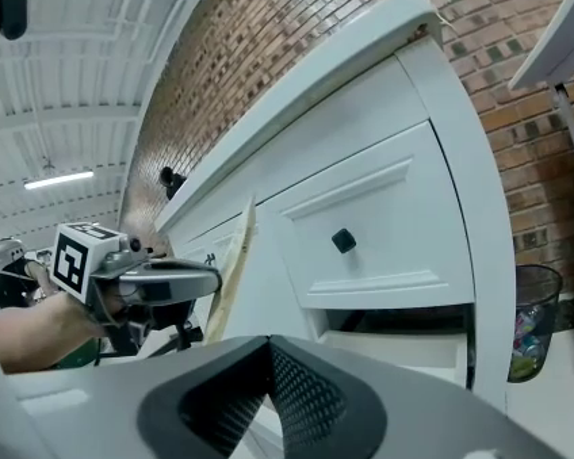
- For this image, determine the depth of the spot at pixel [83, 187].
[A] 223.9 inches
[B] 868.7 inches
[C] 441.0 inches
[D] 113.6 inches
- [D] 113.6 inches
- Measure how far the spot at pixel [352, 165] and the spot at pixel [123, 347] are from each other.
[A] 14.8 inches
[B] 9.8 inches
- [A] 14.8 inches
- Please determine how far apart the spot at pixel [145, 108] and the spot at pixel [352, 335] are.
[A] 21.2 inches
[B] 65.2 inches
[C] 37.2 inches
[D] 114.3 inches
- [D] 114.3 inches
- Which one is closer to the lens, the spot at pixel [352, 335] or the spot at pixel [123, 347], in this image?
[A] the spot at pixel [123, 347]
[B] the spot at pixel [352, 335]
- [A] the spot at pixel [123, 347]
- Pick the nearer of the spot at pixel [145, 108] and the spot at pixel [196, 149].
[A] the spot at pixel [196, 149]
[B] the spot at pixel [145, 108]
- [A] the spot at pixel [196, 149]
